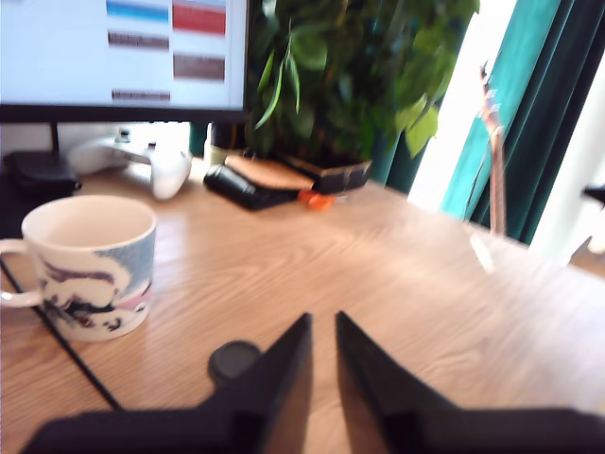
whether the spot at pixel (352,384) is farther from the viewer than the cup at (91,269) no
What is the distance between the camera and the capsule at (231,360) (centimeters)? 28 centimeters
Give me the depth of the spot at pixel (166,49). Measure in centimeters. 43 centimeters
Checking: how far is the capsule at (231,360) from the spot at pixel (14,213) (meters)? 0.32 meters
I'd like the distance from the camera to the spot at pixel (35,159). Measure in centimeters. 52 centimeters
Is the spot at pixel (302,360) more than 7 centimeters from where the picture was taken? yes
